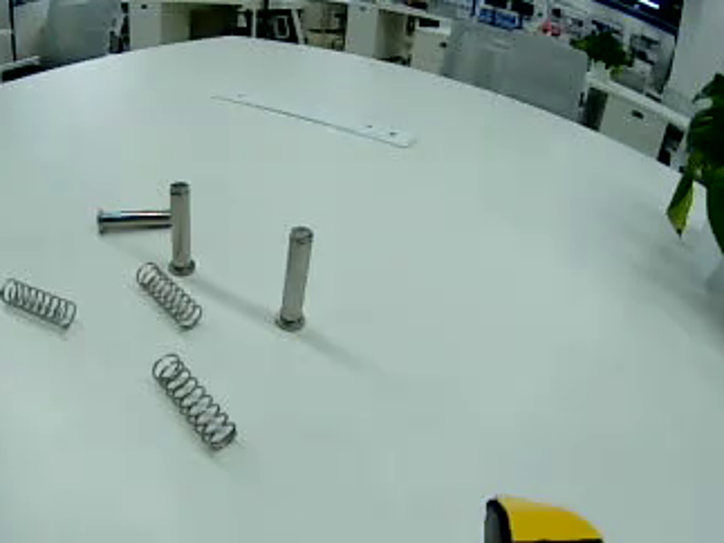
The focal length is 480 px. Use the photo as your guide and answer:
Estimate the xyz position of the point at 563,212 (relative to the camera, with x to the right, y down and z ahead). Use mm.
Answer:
(233, -67, 504)

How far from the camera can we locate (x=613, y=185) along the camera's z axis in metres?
0.655

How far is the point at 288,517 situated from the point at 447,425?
0.095m

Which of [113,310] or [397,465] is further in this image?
[113,310]

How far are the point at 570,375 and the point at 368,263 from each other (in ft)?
0.524

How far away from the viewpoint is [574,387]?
0.273 metres

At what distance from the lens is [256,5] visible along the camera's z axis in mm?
3391

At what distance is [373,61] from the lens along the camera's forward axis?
43.85 inches

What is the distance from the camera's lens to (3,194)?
1.089 feet

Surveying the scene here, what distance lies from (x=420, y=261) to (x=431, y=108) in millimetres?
505

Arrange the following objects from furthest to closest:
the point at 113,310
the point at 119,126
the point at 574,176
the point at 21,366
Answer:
the point at 574,176
the point at 119,126
the point at 113,310
the point at 21,366

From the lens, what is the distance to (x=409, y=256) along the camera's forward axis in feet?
1.165

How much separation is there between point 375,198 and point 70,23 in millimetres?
2662

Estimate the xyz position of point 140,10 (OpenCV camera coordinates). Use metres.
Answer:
(-1.764, -2.311, 3.315)

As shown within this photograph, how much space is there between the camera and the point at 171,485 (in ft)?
0.557

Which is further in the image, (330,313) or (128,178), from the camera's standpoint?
(128,178)

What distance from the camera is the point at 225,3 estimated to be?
10.586ft

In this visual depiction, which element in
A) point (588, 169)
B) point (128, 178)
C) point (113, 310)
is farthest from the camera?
point (588, 169)

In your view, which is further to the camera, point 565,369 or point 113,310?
point 565,369

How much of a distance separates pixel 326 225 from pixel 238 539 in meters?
0.257

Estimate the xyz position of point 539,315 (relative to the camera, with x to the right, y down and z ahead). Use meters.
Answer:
(0.130, 0.030, 0.327)

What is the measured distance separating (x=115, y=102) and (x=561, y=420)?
2.166ft

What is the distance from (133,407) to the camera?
19.6 centimetres
